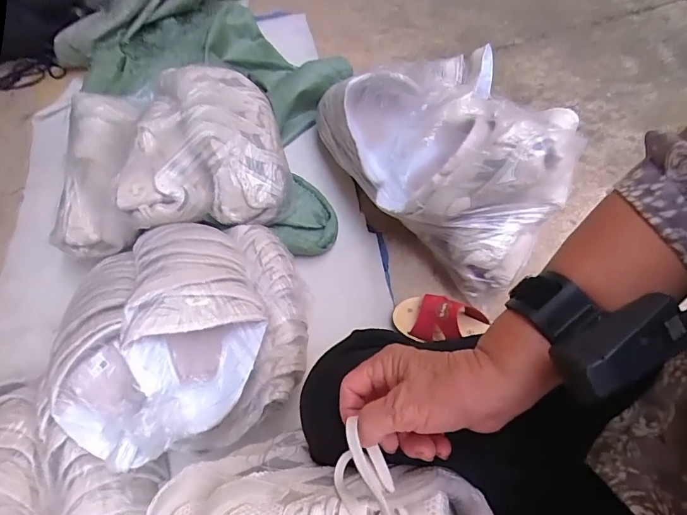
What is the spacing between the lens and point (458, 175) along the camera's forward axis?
68.9 cm

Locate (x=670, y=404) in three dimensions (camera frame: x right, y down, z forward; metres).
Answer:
(0.207, 0.093, 0.276)

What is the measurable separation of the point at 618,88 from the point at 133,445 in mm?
1265

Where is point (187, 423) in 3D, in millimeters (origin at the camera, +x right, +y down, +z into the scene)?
(-204, 217, 572)

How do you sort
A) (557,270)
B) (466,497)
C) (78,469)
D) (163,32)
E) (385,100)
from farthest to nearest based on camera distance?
(163,32), (385,100), (78,469), (466,497), (557,270)

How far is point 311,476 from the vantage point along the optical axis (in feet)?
1.125

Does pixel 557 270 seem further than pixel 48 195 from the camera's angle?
No

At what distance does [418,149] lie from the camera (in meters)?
0.747

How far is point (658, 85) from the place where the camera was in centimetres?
106.5

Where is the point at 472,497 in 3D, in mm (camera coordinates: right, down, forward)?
(93, 173, 316)

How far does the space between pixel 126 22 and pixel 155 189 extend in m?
0.722

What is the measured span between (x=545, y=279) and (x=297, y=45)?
1.223 m

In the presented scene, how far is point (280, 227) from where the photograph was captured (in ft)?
2.906

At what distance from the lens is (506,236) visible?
73.8 cm

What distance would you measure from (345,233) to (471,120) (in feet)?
1.061

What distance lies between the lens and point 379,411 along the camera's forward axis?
0.284 metres

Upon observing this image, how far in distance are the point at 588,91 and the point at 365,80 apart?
0.650 m

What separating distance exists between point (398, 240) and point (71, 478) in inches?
25.61

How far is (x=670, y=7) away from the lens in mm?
1198

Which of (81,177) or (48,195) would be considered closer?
(81,177)

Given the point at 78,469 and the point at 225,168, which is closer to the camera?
the point at 78,469

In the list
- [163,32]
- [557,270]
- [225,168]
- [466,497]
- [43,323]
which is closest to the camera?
[557,270]

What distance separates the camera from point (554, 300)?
0.873 ft
